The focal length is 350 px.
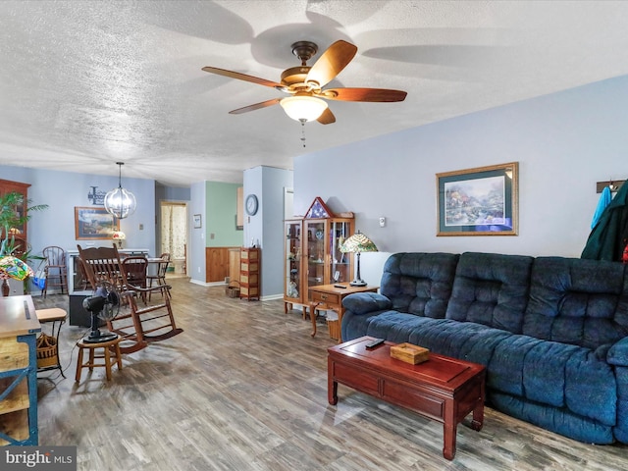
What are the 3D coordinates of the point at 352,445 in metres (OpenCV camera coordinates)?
(0.23, 1.25, 2.07)

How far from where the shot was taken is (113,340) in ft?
9.93

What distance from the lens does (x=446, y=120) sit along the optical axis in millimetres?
3846

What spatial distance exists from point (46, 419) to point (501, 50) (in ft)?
13.0

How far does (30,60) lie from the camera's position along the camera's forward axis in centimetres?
246

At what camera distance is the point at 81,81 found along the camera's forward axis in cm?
282

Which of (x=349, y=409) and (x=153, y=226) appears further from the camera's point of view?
(x=153, y=226)

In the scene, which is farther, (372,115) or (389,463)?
(372,115)

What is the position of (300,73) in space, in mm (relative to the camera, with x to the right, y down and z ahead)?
(-82, -1011, 2162)

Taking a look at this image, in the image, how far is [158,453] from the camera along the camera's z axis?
200 centimetres

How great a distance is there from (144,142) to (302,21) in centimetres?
352

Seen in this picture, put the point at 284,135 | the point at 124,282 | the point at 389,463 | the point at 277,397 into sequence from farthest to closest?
1. the point at 284,135
2. the point at 124,282
3. the point at 277,397
4. the point at 389,463

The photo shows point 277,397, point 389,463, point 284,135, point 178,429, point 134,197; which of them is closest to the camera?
point 389,463

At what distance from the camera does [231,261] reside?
7012mm

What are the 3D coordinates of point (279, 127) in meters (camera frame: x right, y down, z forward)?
(-0.41, -1.28, 4.11)

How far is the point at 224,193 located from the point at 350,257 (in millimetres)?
4844

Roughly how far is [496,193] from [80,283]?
6.47m

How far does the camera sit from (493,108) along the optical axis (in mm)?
3479

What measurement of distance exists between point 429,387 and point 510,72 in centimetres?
241

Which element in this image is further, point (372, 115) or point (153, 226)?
point (153, 226)

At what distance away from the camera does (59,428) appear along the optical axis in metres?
2.24

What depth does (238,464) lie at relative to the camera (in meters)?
1.90

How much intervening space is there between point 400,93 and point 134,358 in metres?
3.44
